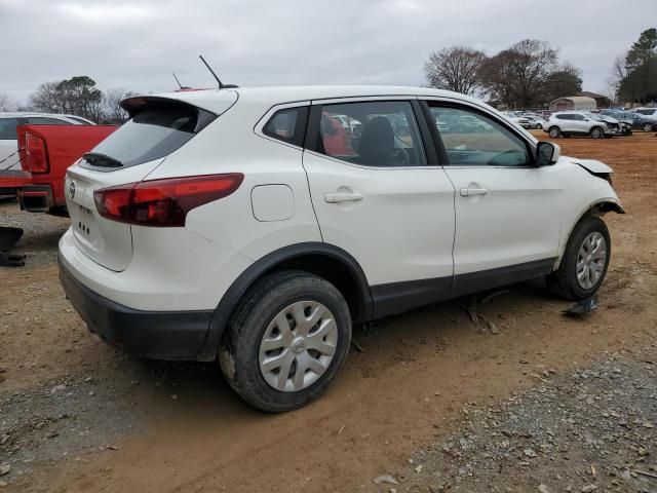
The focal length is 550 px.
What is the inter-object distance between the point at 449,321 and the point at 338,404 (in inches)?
56.2

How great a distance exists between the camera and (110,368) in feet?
11.6

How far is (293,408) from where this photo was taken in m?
2.98

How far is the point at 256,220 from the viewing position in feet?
8.75

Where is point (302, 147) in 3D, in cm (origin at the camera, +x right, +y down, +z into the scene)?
(-14, -53, 293)

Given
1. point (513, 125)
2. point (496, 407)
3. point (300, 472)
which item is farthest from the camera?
point (513, 125)

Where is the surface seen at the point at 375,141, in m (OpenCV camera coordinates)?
(0.28, -0.63, 3.29)

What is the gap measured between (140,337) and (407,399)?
1.51 m

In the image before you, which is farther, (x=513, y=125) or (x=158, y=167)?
(x=513, y=125)

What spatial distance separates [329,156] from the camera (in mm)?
3014

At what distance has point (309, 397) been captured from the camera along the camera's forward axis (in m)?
3.02

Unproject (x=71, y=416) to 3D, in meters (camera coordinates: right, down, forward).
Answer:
(-1.41, 0.93, 3.01)

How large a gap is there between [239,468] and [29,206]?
15.1 feet

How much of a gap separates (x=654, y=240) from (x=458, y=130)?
4135 millimetres

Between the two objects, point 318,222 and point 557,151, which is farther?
point 557,151

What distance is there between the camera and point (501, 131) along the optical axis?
13.0 ft

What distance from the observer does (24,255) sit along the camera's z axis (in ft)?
20.7

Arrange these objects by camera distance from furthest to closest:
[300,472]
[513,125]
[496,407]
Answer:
[513,125]
[496,407]
[300,472]

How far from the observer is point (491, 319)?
13.8ft

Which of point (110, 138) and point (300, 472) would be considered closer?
point (300, 472)

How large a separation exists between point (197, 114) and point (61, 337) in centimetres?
221

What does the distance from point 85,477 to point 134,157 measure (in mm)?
1539

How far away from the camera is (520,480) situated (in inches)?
96.2
